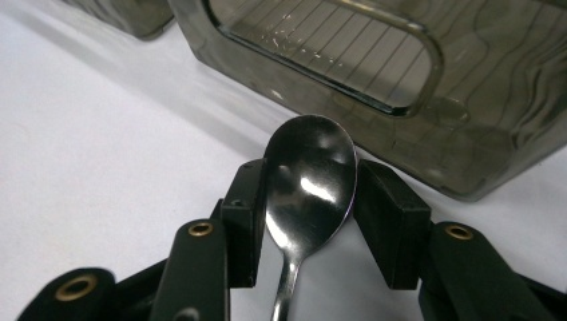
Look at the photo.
(1) Estimate how far the metal spoon at (310, 166) lies from the point at (308, 194) in the physical scene. Answer in cm.
Solution: 0.8 cm
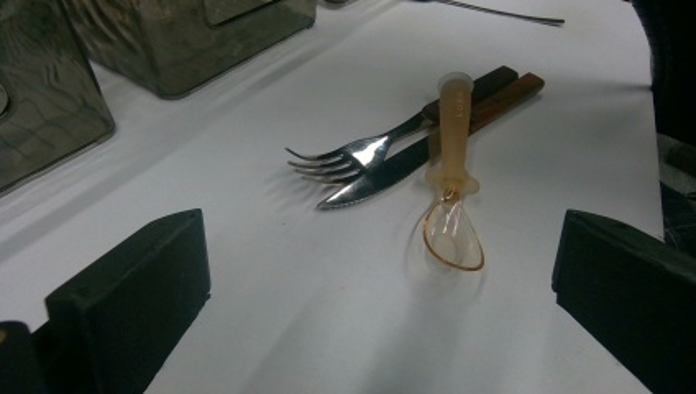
(2) Estimate how far the fork at (353, 155) lies from the wooden-handled knife at (386, 169) in the physical scene. Answer in cm.
Solution: 2.0 cm
